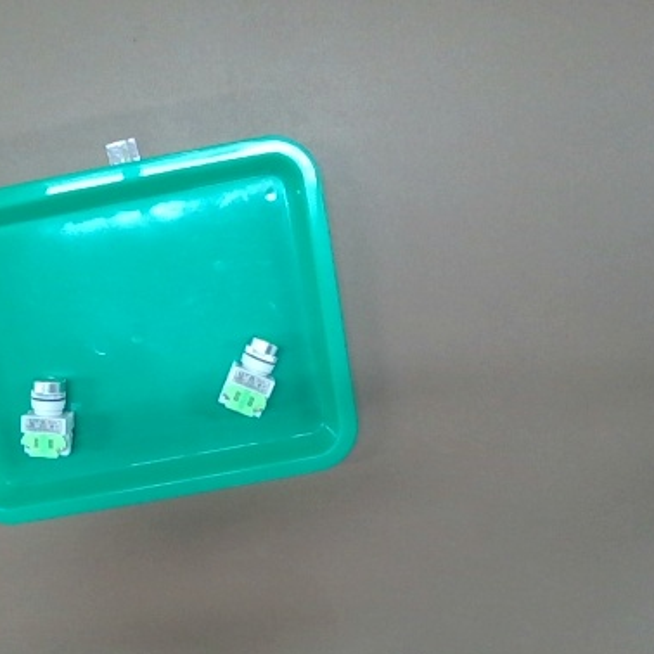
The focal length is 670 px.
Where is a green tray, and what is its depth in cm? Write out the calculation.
Location: (123, 281)
Endpoints: (98, 170), (159, 498)
Size in pixels = sqrt((159 - 98)**2 + (498 - 170)**2) = 334 px
Real size ~ 26.2 cm
Distance = focal length * real size / size in pixels = 670 * 26.2 / 334 = 52.6 cm
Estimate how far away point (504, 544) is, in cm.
60.5
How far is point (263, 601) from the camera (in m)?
0.616
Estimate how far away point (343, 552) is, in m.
0.606
